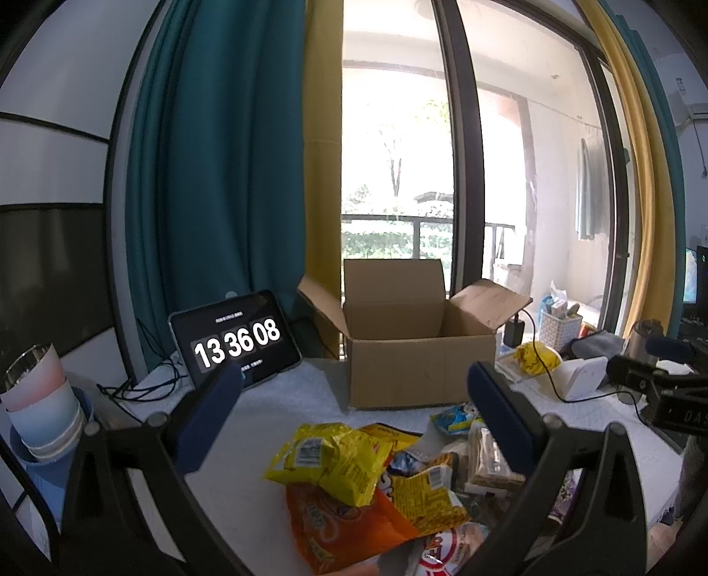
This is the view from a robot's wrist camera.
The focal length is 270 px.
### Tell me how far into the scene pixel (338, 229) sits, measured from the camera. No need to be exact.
0.58 m

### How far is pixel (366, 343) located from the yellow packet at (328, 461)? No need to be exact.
0.22 m

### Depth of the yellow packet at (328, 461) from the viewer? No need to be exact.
0.22 m

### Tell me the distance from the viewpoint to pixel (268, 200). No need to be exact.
0.50 m

